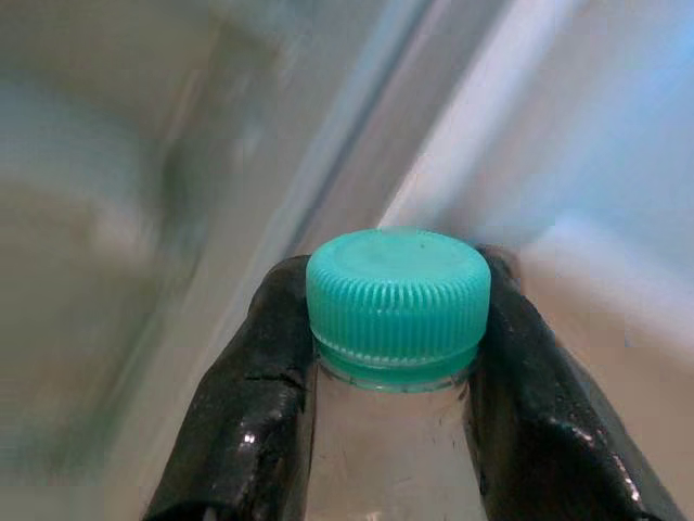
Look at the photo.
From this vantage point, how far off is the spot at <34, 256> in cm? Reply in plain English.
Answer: The depth is 25.1cm.
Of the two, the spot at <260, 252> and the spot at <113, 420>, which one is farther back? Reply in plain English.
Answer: That's the spot at <113, 420>.
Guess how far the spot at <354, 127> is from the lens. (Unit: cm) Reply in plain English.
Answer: It's 20.5cm away.
